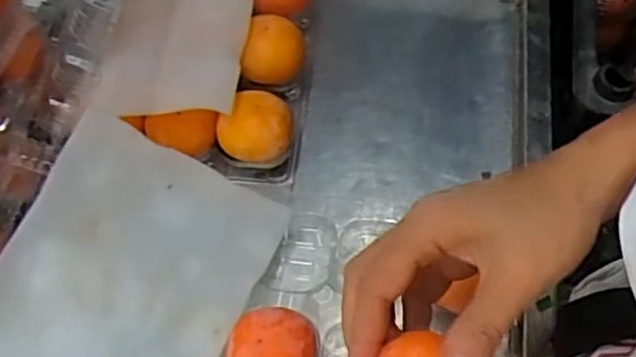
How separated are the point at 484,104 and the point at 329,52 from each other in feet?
0.43

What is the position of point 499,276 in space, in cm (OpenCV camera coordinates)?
(7.2, 3.9, 26.5)

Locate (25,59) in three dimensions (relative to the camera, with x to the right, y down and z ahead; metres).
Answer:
(-0.202, -0.082, 0.459)

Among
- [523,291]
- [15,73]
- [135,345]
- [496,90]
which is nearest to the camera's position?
[523,291]

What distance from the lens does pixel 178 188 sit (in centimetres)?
43.0

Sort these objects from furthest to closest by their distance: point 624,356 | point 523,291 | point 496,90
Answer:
point 496,90
point 624,356
point 523,291

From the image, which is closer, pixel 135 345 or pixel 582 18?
pixel 135 345

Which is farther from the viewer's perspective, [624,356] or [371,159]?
[371,159]

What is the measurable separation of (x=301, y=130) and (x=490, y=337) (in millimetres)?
278

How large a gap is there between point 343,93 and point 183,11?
13.7cm

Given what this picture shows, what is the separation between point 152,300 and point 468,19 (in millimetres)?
347

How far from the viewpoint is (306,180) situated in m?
0.48

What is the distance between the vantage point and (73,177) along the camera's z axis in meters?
0.41

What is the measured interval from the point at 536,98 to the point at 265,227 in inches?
8.42

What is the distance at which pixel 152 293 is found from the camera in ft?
1.35

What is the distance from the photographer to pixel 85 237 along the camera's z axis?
41.5 centimetres

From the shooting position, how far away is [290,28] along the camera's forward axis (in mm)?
500

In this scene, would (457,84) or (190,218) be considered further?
(457,84)

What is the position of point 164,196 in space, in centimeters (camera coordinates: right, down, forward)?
(-9.9, 1.2, 42.9)

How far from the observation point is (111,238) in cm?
42.0

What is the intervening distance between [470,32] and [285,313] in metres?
0.29

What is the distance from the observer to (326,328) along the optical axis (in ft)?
1.33

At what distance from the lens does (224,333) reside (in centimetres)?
40.1
